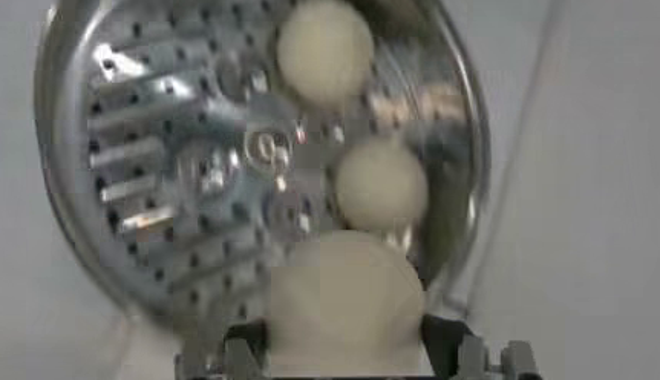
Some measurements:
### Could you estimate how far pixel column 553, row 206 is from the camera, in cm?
roughly 61.0 centimeters

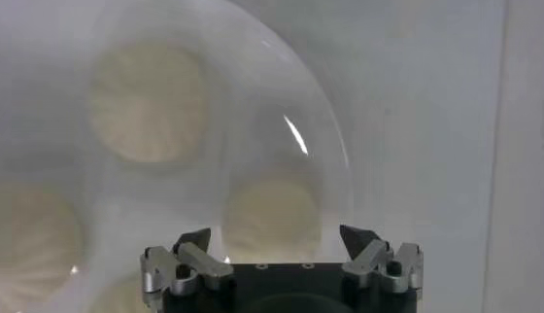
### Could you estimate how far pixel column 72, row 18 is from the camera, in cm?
roughly 19.7 centimeters

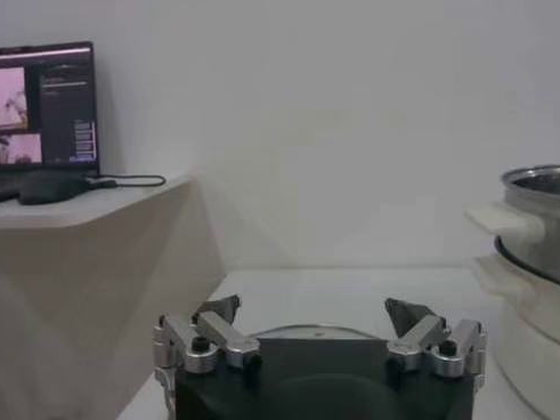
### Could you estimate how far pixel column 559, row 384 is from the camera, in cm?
roughly 31.7 centimeters

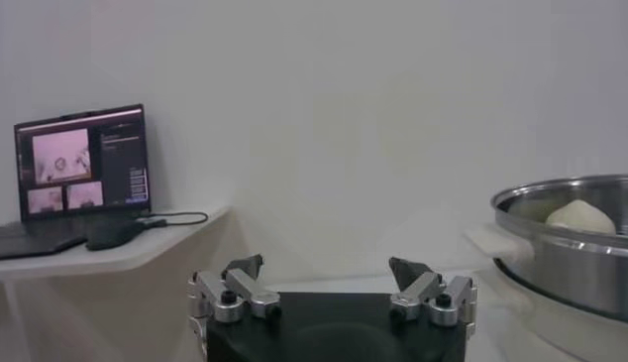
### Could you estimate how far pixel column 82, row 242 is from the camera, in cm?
roughly 54.8 centimeters

